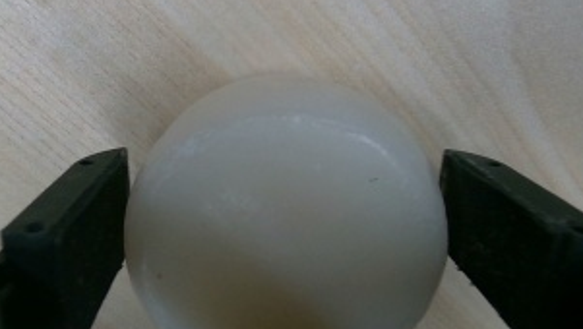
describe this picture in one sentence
a smooth, greyish-white rounded object sits between two black gripper fingers above a light wood-grain surface.
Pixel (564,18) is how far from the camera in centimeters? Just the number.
10.7
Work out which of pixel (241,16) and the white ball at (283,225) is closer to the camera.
white ball at (283,225)
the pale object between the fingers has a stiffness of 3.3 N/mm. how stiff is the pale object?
3.3 N/mm
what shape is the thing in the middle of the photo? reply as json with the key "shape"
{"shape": "round"}
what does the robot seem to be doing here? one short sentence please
it seems to be gripping a pale, rounded object.
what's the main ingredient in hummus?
chickpeas
